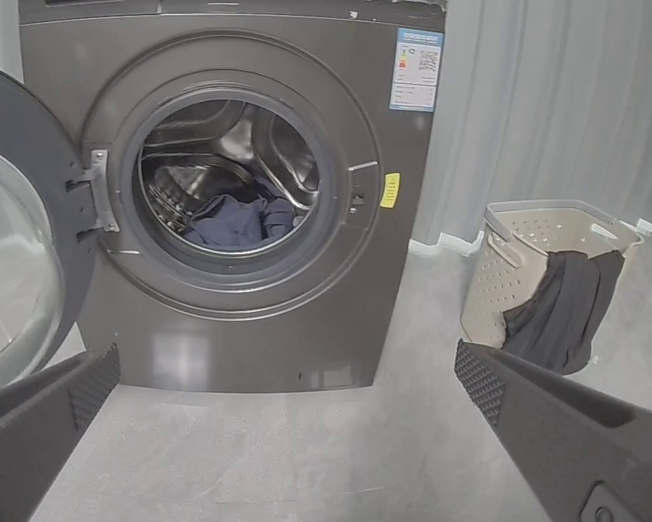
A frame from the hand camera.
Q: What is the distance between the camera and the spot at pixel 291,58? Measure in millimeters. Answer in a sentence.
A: Judging by eye, the spot at pixel 291,58 is 401 millimeters from the camera.
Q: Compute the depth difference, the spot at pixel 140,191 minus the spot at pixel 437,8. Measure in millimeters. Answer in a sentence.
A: From the viewpoint, the spot at pixel 140,191 is farther than the spot at pixel 437,8 by approximately 129 millimeters.
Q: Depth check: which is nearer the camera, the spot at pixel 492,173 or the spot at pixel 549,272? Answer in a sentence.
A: The nearer to the camera, of the spot at pixel 492,173 and the spot at pixel 549,272, is the spot at pixel 549,272.
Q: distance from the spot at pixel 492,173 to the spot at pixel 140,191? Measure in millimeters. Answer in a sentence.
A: distance from the spot at pixel 492,173 to the spot at pixel 140,191 is roughly 1136 millimeters
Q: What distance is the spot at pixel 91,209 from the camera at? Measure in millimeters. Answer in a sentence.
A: Judging by eye, the spot at pixel 91,209 is 430 millimeters from the camera.
